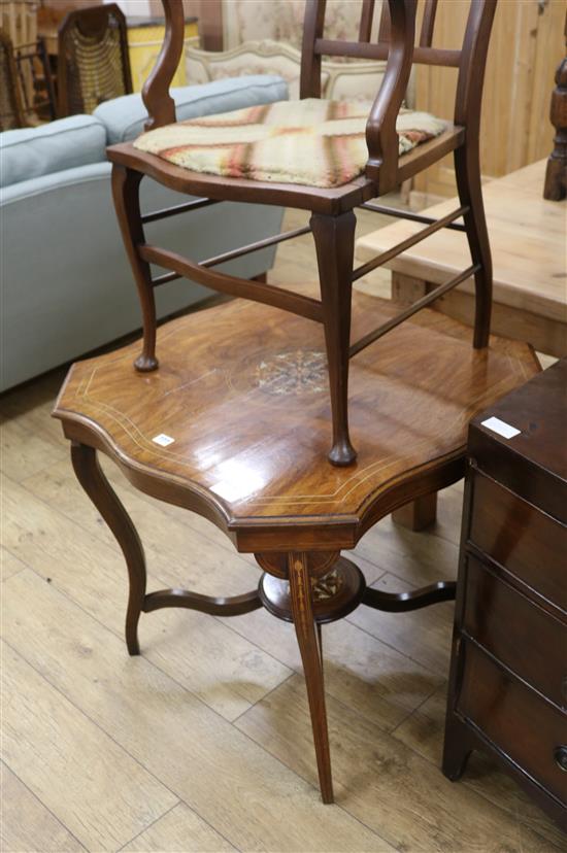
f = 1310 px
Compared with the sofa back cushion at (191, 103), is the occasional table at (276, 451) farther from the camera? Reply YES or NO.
NO

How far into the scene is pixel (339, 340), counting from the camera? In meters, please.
About 1.998 meters

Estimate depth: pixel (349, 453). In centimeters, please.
About 208.4 centimeters

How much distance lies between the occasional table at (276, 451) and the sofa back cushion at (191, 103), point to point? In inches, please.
About 68.4 inches

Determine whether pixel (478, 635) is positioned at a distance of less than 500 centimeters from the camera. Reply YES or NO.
YES

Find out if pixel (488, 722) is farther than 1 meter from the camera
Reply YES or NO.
YES

